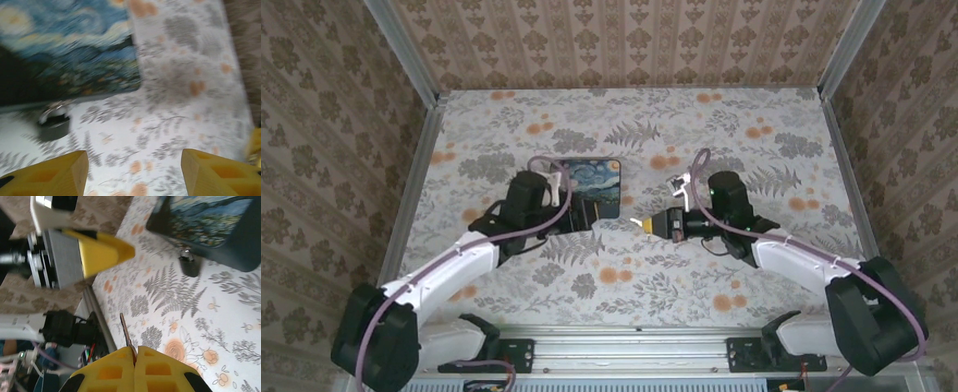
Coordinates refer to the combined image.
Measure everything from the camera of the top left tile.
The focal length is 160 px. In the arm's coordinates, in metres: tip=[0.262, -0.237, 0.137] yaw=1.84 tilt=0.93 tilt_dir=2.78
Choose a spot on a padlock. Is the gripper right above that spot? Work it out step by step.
Padlock: pixel (53, 124)
Going straight down, the gripper lands at: (70, 148)
Error right in the image ≈ -0.027 m
Error up in the image ≈ 0.025 m
Image right, in the arm's axes = (cos(yaw), sin(yaw)) = (cos(1.84), sin(1.84)) = (-0.266, 0.964)
Image up, in the arm's axes = (-sin(yaw), cos(yaw)) = (-0.964, -0.266)
Move = error right * image right + error up * image up = -0.027 * (-0.266, 0.964) + 0.025 * (-0.964, -0.266) = (-0.017, -0.033) m
Goal = tip + move = (0.262, -0.237) + (-0.017, -0.033) = (0.245, -0.270) m
Distance to move = sqrt((-0.017)^2 + (-0.033)^2) = 0.037 m
Lined up (within 0.02 m)? 0.037 >= 0.02, so no
